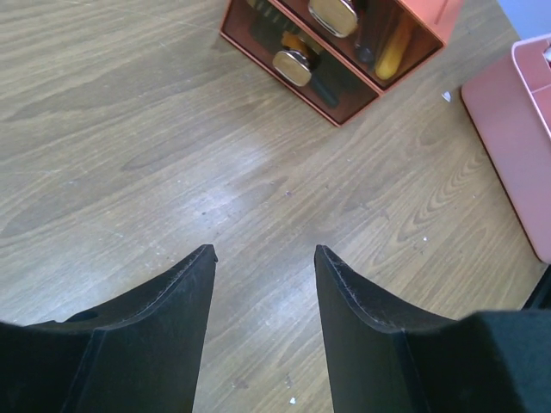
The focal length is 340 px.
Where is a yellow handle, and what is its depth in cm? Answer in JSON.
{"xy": [389, 62], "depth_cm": 28.6}
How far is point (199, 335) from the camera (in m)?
0.122
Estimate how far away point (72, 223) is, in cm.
25.7
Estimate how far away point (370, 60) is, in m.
0.293
